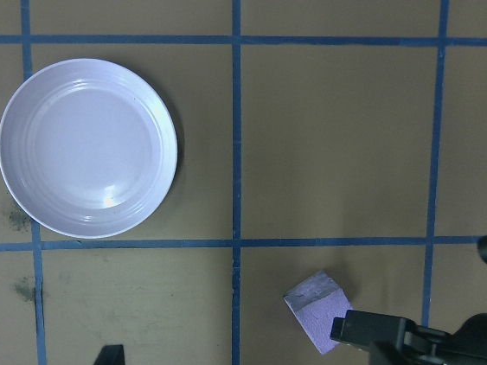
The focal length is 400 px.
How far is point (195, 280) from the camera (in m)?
0.491
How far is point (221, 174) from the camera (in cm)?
47.8
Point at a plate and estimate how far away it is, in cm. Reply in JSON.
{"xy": [87, 144], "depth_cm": 46.7}
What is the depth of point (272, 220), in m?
0.486
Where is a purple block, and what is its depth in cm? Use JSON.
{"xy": [317, 300], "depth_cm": 43.6}
